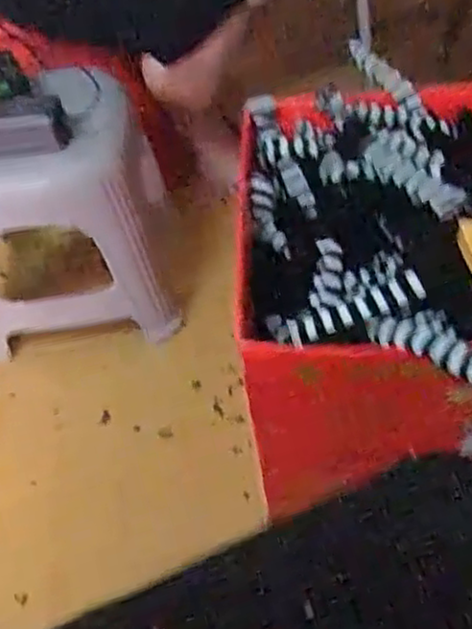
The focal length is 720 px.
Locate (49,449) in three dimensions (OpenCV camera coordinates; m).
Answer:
(-0.271, 0.196, 1.056)

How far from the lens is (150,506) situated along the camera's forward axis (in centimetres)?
100.2

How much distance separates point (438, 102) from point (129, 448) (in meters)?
0.611

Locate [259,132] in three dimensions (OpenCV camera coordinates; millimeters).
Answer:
(27, -209, 819)

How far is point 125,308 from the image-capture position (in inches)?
40.30

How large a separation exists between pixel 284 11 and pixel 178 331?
1.924 ft

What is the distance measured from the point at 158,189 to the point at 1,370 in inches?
14.35

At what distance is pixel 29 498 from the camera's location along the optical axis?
3.458ft

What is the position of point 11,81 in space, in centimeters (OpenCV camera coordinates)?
(-31.7, -32.8, 101.5)

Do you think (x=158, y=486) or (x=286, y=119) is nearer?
(x=286, y=119)

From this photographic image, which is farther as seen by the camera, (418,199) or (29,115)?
(29,115)

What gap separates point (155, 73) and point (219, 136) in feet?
0.519

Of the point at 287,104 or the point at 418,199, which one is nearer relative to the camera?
the point at 418,199

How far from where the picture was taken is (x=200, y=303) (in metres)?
1.022

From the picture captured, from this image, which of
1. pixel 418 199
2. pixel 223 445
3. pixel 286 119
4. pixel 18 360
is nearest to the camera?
pixel 418 199

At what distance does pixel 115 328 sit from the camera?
103.1 centimetres

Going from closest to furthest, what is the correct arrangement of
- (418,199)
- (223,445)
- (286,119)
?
1. (418,199)
2. (286,119)
3. (223,445)

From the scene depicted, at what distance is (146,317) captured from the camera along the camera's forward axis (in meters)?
1.026

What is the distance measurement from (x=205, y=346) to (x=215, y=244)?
0.148 meters

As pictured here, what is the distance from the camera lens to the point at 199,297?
102.3 cm

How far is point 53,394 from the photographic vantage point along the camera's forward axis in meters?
1.056

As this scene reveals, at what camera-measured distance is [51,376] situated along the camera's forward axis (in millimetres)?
1059

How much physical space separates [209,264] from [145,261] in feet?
0.300
